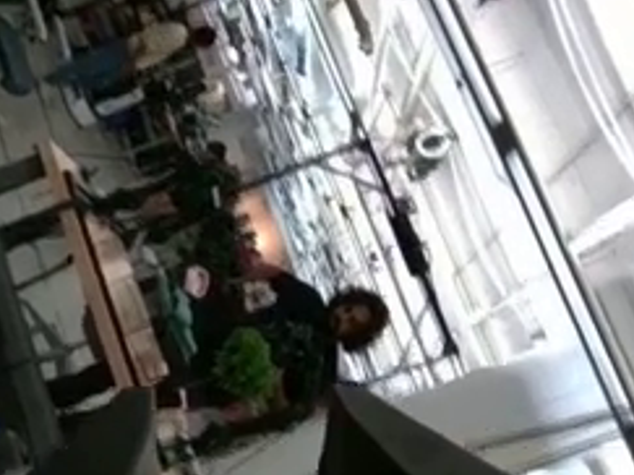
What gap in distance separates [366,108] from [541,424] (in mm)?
2200

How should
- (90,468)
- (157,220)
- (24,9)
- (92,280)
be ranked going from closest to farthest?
(90,468)
(92,280)
(157,220)
(24,9)

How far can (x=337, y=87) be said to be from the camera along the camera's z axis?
5.088 m

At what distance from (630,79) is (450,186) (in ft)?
4.392

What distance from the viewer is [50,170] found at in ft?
8.512

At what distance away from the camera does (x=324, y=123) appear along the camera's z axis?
5.067 metres

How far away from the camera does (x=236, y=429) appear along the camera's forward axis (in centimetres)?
286.0

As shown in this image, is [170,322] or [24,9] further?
[24,9]

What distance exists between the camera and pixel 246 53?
508.2 centimetres

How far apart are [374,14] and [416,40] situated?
0.925ft

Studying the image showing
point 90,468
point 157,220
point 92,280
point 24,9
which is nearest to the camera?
point 90,468

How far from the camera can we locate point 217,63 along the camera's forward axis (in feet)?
16.646

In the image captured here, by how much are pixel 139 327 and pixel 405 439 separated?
271.2 cm

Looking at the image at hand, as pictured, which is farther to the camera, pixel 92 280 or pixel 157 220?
pixel 157 220

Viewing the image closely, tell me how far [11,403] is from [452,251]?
3204 millimetres

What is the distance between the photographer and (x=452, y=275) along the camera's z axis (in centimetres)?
507.3

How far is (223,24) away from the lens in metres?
5.095

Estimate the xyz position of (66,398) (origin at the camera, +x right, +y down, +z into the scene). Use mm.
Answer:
(-865, 557, 2818)

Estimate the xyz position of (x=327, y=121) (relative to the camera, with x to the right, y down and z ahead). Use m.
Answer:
(0.040, -0.674, 5.078)

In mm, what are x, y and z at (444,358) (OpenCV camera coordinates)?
(500, 495, 3571)

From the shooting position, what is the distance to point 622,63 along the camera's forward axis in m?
3.939

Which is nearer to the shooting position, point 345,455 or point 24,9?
point 345,455

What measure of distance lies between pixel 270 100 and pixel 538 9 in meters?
1.529
